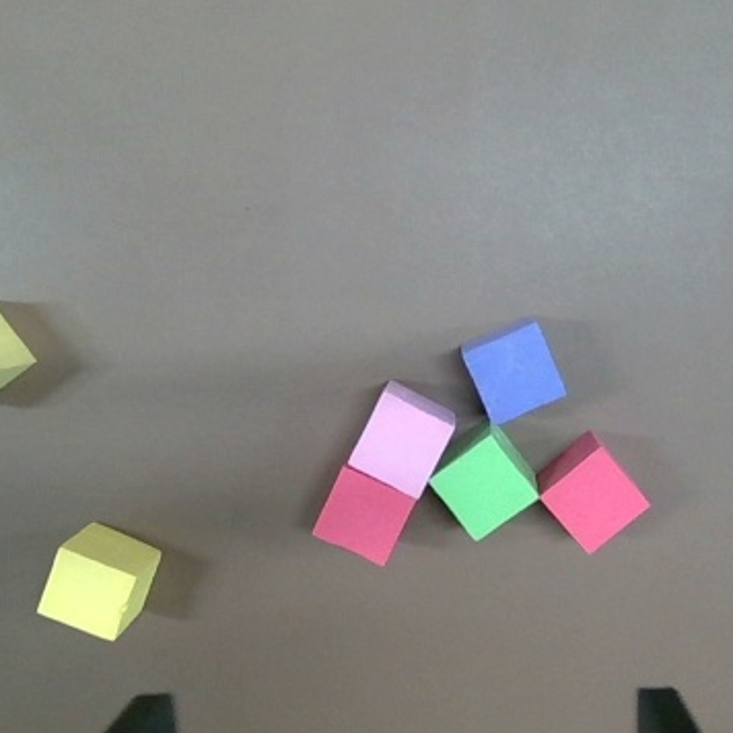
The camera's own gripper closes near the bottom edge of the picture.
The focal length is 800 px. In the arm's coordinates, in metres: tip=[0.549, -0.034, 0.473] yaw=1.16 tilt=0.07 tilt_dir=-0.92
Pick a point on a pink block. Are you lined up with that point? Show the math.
Pink block: at (408, 431)
Going straight down, the gripper lands at: (462, 383)
Gap right in the picture ≈ -0.039 m
Gap up in the picture ≈ -0.027 m
Picture right, in the arm's axes = (cos(yaw), sin(yaw)) = (cos(1.16), sin(1.16)) = (0.399, 0.917)
Picture up, in the arm's axes = (-sin(yaw), cos(yaw)) = (-0.917, 0.399)
Move = gap right × picture right + gap up × picture up = -0.039 × (0.399, 0.917) + (-0.027) × (-0.917, 0.399) = (0.009, -0.047) m
Goal = tip + move = (0.549, -0.034) + (0.009, -0.047) = (0.558, -0.081) m
Length of the move = √(0.009² + (-0.047)²) = 0.048 m
Lined up (within 0.02 m)? 0.048 ≥ 0.02, so no
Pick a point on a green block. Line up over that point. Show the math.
Green block: at (482, 482)
Going straight down, the gripper lands at: (462, 383)
Gap right in the picture ≈ 0.015 m
Gap up in the picture ≈ -0.065 m
Picture right, in the arm's axes = (cos(yaw), sin(yaw)) = (cos(1.16), sin(1.16)) = (0.399, 0.917)
Picture up, in the arm's axes = (-sin(yaw), cos(yaw)) = (-0.917, 0.399)
Move = gap right × picture right + gap up × picture up = 0.015 × (0.399, 0.917) + (-0.065) × (-0.917, 0.399) = (0.066, -0.012) m
Goal = tip + move = (0.549, -0.034) + (0.066, -0.012) = (0.615, -0.046) m
Length of the move = √(0.066² + (-0.012)²) = 0.067 m
Already lined up (within 0.02 m)? 0.067 ≥ 0.02, so no
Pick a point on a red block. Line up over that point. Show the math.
Red block: at (363, 515)
Going straight down, the gripper lands at: (462, 383)
Gap right in the picture ≈ -0.075 m
Gap up in the picture ≈ -0.091 m
Picture right, in the arm's axes = (cos(yaw), sin(yaw)) = (cos(1.16), sin(1.16)) = (0.399, 0.917)
Picture up, in the arm's axes = (-sin(yaw), cos(yaw)) = (-0.917, 0.399)
Move = gap right × picture right + gap up × picture up = -0.075 × (0.399, 0.917) + (-0.091) × (-0.917, 0.399) = (0.054, -0.105) m
Goal = tip + move = (0.549, -0.034) + (0.054, -0.105) = (0.603, -0.139) m
Length of the move = √(0.054² + (-0.105)²) = 0.118 m
Already lined up (within 0.02 m)? 0.118 ≥ 0.02, so no
